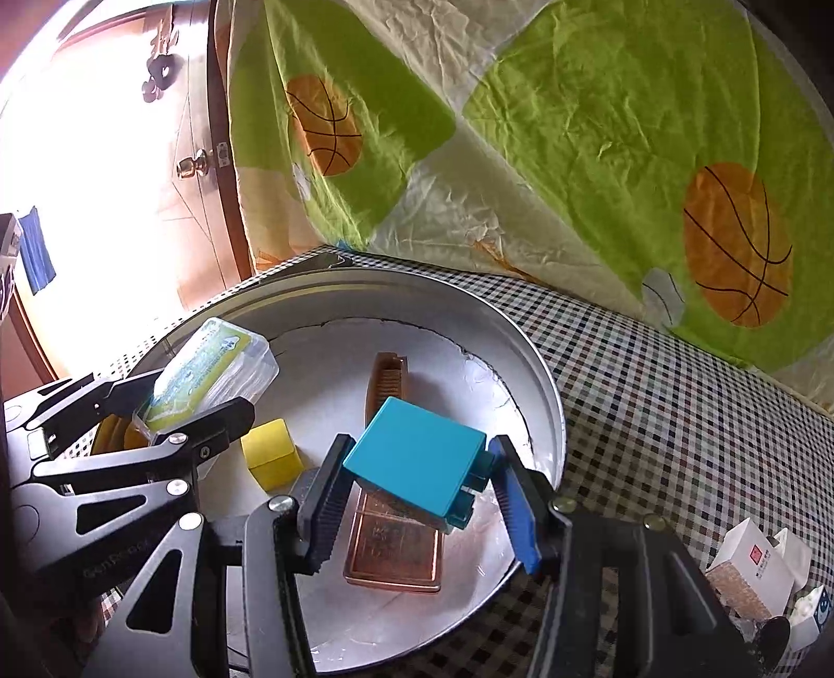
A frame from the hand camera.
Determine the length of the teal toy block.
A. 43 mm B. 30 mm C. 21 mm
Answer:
A
